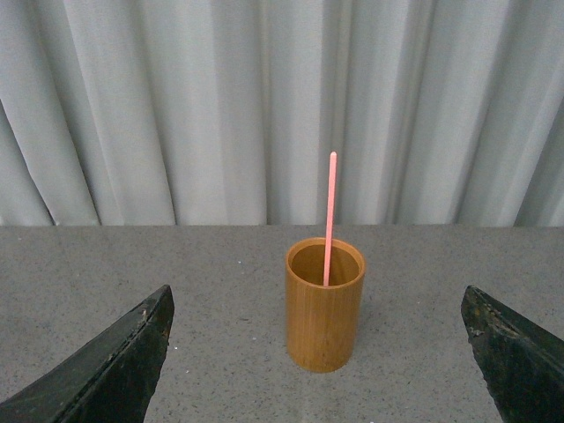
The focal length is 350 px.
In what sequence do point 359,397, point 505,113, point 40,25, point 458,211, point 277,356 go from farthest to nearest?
point 458,211 > point 505,113 > point 40,25 > point 277,356 > point 359,397

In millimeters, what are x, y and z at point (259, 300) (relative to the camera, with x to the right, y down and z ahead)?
(-32, 117, 486)

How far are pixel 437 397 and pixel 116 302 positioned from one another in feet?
1.361

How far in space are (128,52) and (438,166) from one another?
0.532m

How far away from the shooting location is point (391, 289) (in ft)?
1.656

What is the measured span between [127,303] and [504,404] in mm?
486

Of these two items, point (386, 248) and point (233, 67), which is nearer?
point (233, 67)

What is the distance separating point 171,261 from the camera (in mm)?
561

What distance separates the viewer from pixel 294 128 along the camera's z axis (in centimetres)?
58.0

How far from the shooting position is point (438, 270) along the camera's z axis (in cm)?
54.3

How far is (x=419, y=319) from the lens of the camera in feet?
1.494

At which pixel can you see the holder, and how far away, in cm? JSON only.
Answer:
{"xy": [323, 304], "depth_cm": 33.4}

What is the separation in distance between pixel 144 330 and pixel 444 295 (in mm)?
495

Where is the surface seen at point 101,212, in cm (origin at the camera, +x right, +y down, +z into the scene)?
(-34.1, -0.6, 65.8)

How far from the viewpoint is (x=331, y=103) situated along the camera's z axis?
56.1 cm

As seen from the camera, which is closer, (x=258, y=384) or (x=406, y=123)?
(x=258, y=384)

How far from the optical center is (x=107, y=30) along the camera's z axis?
0.474 m

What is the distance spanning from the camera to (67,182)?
1.975 feet
